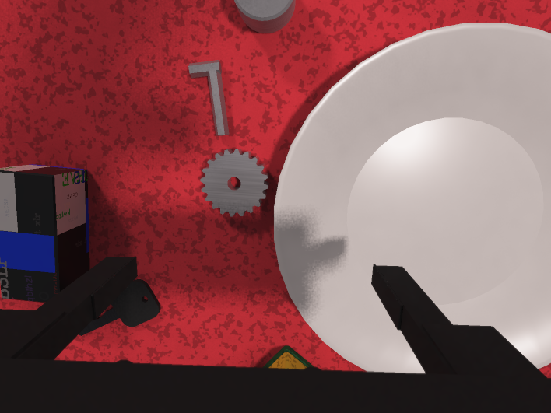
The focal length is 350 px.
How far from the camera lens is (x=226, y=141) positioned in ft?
0.655

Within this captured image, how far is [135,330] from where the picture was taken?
22.7 centimetres

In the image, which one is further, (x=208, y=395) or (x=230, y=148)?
(x=230, y=148)

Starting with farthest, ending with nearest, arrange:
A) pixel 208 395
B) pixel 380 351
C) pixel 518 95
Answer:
pixel 380 351 → pixel 518 95 → pixel 208 395

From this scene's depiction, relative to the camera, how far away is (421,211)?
0.653 ft

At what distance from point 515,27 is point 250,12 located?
0.120m

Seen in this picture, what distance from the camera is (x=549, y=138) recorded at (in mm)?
184

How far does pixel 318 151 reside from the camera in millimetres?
181

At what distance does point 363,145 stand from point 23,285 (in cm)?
19.7

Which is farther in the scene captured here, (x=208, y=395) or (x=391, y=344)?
(x=391, y=344)

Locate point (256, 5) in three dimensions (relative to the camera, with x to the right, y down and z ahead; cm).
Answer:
(-0.9, -9.3, 16.3)

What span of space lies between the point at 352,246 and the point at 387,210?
29mm

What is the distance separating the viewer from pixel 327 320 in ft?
0.645

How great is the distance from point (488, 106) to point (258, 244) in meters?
0.144

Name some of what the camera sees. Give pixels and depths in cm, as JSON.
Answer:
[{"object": "hex key", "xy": [215, 90], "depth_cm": 18.8}, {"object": "box", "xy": [40, 229], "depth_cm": 18.2}, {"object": "gear", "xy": [224, 187], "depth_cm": 19.4}, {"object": "plate", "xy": [427, 192], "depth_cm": 19.7}]

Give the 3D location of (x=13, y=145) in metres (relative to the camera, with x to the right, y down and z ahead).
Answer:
(-0.152, -0.036, 0.205)

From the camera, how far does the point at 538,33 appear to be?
6.29 inches

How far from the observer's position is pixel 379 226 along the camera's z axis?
7.94 inches
